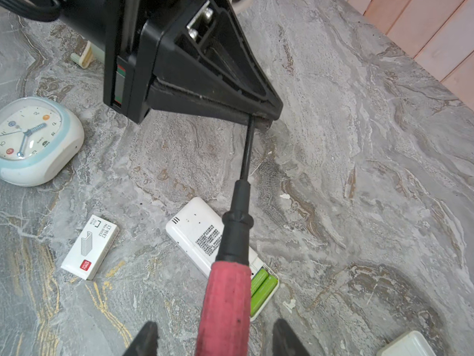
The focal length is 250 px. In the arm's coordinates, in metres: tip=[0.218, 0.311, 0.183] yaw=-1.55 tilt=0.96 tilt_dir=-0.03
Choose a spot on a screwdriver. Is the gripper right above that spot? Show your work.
Screwdriver: at (223, 333)
Going straight down, the gripper lands at: (211, 334)
Gap right in the image ≈ 0.004 m
Gap up in the image ≈ 0.000 m
Image right, in the arm's axes = (cos(yaw), sin(yaw)) = (cos(-1.55), sin(-1.55)) = (0.021, -1.000)
Image up, in the arm's axes = (-sin(yaw), cos(yaw)) = (1.000, 0.021)
Move = gap right · image right + gap up · image up = 0.004 · (0.021, -1.000) + 0.000 · (1.000, 0.021) = (0.000, -0.004) m
New position = tip + move = (0.218, 0.311) + (0.000, -0.004) = (0.218, 0.307) m
Length of the move = √(0.000² + (-0.004)²) = 0.004 m
Lined up (within 0.02 m)? 0.004 < 0.02, so yes
